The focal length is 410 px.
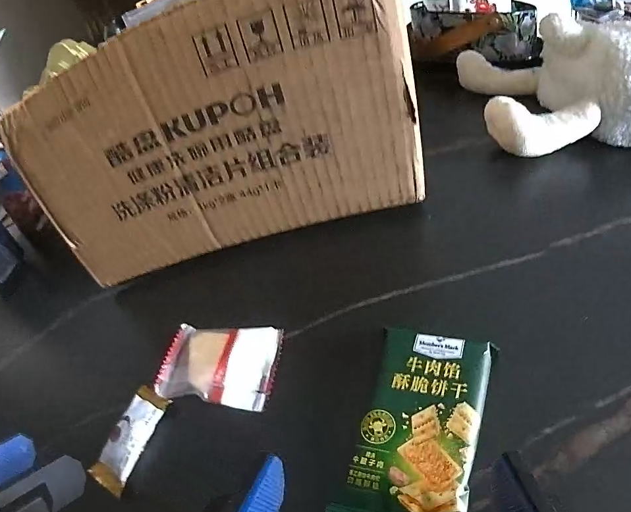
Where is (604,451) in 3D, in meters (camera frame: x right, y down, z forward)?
(0.112, 0.072, 0.115)

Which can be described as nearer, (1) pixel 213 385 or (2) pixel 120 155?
(1) pixel 213 385

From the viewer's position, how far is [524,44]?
366 millimetres

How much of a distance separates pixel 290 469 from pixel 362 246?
128 mm

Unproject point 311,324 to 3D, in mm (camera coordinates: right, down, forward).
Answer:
(-2, 34, 200)

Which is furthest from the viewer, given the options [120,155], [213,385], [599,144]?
[599,144]

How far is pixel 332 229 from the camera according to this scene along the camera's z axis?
9.74 inches

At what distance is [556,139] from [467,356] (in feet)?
0.62

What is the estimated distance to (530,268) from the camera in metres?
0.19

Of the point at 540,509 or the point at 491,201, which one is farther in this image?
the point at 491,201

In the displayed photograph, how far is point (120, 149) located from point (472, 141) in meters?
0.24

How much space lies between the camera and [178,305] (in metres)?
0.24

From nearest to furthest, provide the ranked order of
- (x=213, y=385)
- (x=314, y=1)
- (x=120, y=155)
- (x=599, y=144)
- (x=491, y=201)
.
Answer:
(x=314, y=1) < (x=213, y=385) < (x=120, y=155) < (x=491, y=201) < (x=599, y=144)

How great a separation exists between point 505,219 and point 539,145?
7.5 centimetres

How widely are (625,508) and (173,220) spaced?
0.891 ft

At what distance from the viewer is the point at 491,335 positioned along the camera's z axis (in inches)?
6.58

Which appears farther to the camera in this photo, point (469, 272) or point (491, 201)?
point (491, 201)

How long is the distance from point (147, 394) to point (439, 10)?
0.47 meters

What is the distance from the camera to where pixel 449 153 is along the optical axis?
279 mm

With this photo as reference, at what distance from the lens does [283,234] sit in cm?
25.7

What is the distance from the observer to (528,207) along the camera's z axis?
22.1 centimetres

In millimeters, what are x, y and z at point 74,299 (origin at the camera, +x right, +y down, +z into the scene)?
(-199, 23, 291)

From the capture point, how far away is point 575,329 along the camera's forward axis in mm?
157
